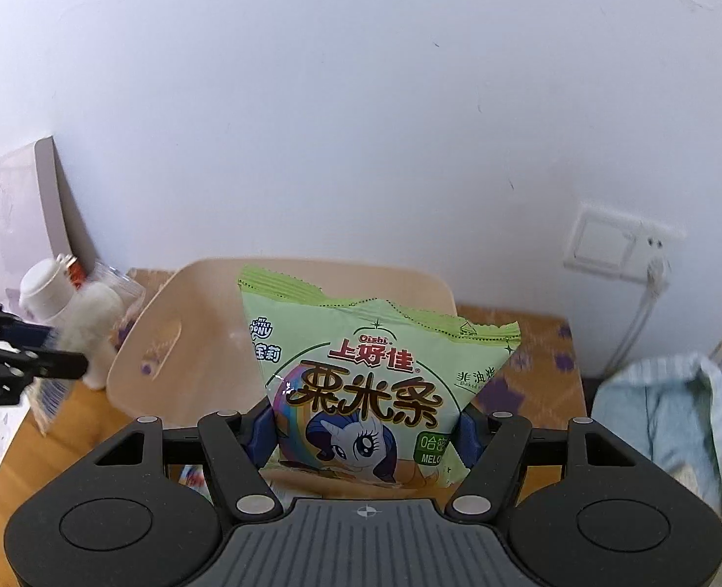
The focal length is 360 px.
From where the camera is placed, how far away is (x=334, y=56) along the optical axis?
12.20 inches

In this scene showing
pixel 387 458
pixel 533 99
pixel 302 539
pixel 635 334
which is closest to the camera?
pixel 302 539

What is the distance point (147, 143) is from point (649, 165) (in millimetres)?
621

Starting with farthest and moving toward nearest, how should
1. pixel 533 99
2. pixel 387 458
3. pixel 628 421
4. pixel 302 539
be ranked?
pixel 628 421
pixel 533 99
pixel 387 458
pixel 302 539

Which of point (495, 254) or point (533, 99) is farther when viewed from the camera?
point (495, 254)

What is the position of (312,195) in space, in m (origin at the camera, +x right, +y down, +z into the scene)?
(-0.057, -0.116, 0.418)

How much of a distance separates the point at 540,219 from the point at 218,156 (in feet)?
1.285

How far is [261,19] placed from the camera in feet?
0.952

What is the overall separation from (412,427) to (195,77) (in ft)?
1.416

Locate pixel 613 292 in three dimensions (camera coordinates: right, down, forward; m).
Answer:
(0.340, -0.006, 0.406)

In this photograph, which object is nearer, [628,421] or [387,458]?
[387,458]

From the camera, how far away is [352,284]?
0.364 metres

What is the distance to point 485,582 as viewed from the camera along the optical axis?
36 mm

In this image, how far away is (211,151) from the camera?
0.400 meters

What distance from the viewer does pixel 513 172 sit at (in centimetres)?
35.0

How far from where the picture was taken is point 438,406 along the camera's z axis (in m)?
0.102

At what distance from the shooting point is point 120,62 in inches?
12.84

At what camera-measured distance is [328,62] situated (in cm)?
31.5

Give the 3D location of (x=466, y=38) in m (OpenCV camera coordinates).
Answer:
(0.096, -0.245, 0.274)

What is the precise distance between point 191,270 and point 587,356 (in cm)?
56.9

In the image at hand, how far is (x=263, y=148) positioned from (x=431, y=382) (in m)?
0.371

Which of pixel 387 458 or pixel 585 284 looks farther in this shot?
pixel 585 284

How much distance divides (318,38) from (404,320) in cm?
33.4
